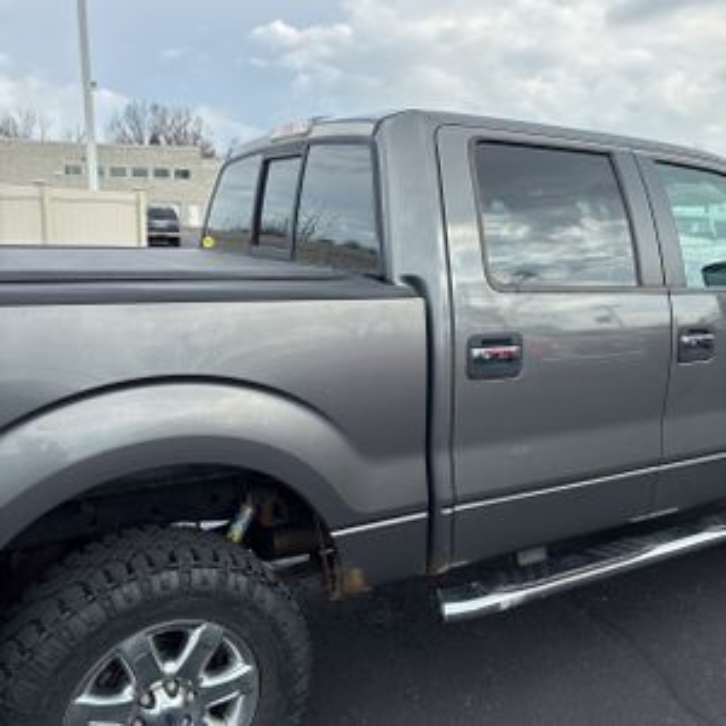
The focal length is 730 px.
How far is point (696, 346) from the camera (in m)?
2.685
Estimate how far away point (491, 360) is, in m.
2.186
